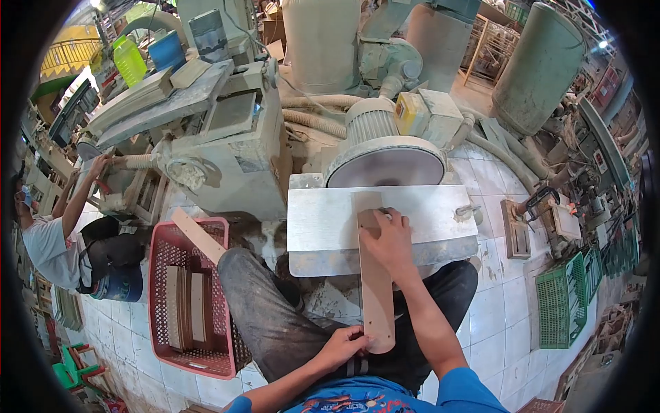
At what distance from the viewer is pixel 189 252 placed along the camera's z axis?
3.016ft

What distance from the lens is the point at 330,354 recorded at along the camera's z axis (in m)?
0.338

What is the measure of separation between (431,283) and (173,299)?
1012mm

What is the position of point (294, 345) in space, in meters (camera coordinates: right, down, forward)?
(-0.090, 0.310, 0.390)

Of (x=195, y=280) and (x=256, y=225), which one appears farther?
(x=256, y=225)

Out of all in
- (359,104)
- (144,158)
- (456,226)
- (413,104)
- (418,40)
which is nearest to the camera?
(413,104)

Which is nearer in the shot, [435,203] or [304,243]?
[304,243]

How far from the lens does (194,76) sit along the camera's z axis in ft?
1.151

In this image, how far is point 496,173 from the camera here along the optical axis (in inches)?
47.50

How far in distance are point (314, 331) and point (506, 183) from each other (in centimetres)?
156.6

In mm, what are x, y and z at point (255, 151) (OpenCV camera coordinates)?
(-228, -155, 566)

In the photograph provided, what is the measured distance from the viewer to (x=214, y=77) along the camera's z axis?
351 millimetres

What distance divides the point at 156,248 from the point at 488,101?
10.814 ft

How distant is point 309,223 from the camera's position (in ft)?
1.573

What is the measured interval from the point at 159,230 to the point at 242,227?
0.450m

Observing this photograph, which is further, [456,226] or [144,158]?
[144,158]

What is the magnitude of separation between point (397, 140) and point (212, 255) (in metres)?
0.692

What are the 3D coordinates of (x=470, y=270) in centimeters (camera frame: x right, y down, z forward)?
(36.1, 17.2, 45.8)

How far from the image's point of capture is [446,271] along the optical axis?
0.507m

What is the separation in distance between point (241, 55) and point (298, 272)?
78.9 cm

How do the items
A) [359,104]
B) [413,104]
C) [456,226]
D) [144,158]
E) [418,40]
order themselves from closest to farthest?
[413,104] < [456,226] < [359,104] < [144,158] < [418,40]

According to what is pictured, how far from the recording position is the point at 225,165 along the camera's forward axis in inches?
23.80

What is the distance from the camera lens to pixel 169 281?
2.279ft
